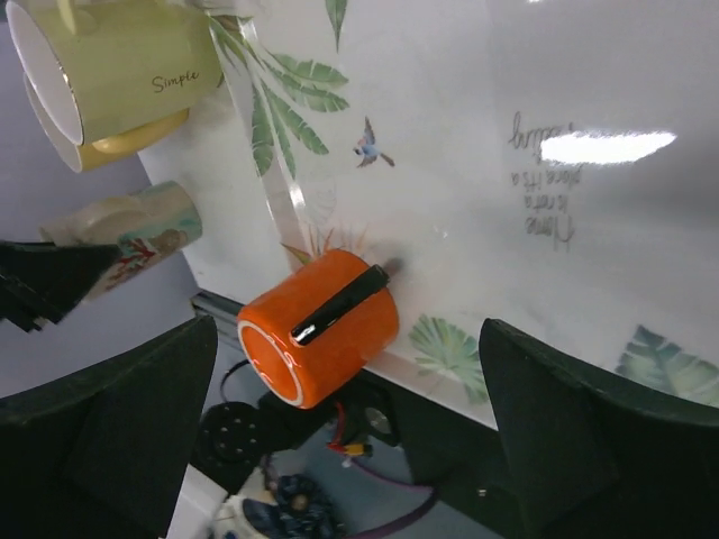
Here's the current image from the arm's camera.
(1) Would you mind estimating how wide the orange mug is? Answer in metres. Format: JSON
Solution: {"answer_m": 0.080}
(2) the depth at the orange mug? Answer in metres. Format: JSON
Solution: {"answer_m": 0.261}
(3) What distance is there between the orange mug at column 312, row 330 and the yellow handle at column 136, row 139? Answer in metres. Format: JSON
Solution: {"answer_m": 0.228}
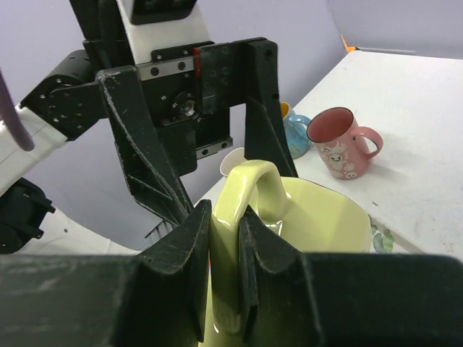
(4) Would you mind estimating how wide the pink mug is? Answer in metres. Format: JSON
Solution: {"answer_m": 0.090}
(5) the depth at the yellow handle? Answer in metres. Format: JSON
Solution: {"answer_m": 0.131}
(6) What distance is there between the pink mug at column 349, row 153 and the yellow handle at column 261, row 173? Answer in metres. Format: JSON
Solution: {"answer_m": 0.423}
